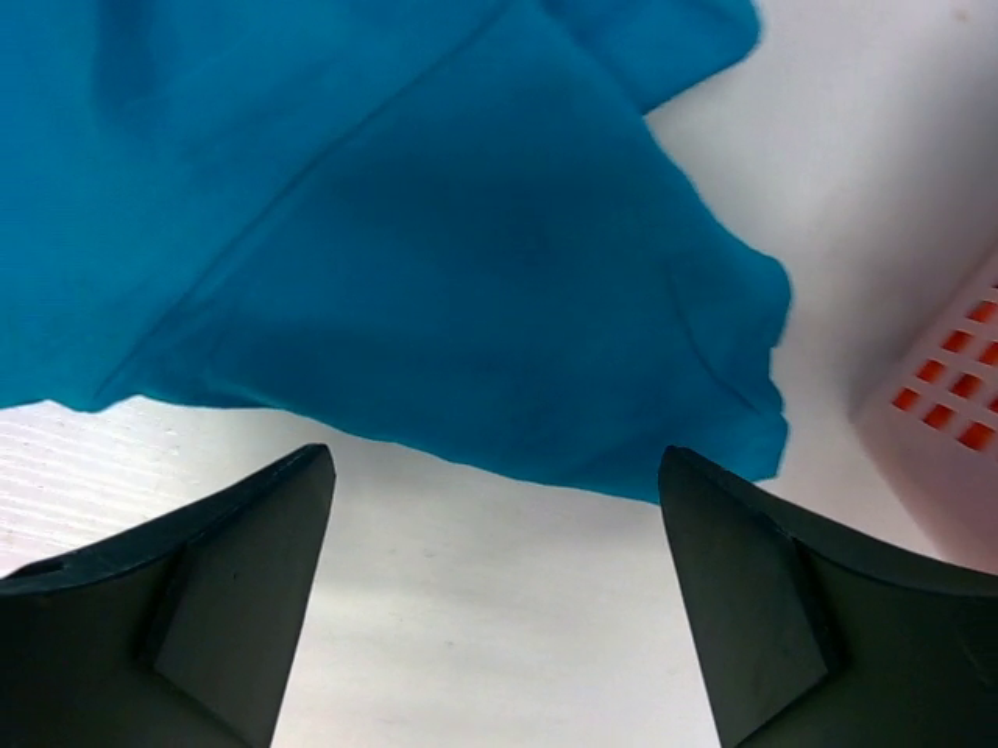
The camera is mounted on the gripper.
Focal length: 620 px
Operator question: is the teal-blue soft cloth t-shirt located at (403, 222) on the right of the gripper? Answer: Nope
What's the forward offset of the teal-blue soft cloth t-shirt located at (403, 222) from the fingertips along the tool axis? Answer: ~41 mm
